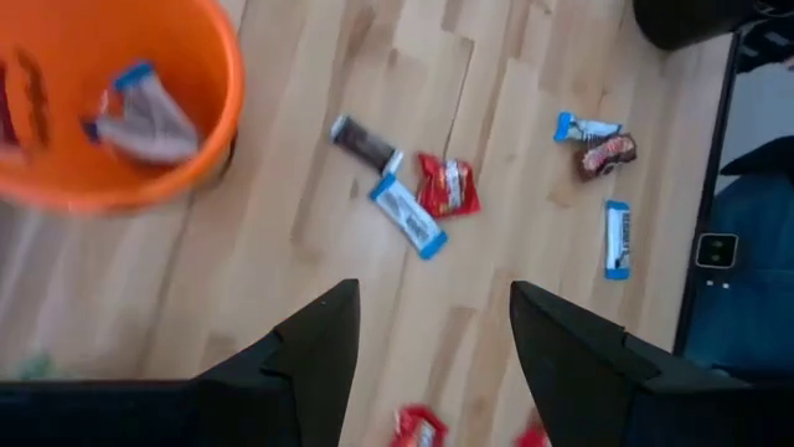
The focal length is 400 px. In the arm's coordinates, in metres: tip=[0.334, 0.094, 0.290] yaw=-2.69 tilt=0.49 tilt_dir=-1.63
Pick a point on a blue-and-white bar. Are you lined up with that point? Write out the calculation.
Blue-and-white bar: pixel (148, 114)
Going straight down, the gripper lands at: (335, 268)
Error right in the image ≈ -0.157 m
Error up in the image ≈ 0.126 m
Image right, in the arm's axes = (cos(yaw), sin(yaw)) = (cos(-2.69), sin(-2.69)) = (-0.900, -0.436)
Image up, in the arm's axes = (-sin(yaw), cos(yaw)) = (0.436, -0.900)
Move = error right × image right + error up × image up = -0.157 × (-0.900, -0.436) + 0.126 × (0.436, -0.900) = (0.196, -0.045) m
Target = tip + move = (0.334, 0.094) + (0.196, -0.045) = (0.530, 0.049) m
Distance to move = √(0.196² + (-0.045)²) = 0.201 m
Lined up (within 0.02 m)? 0.201 ≥ 0.02, so no
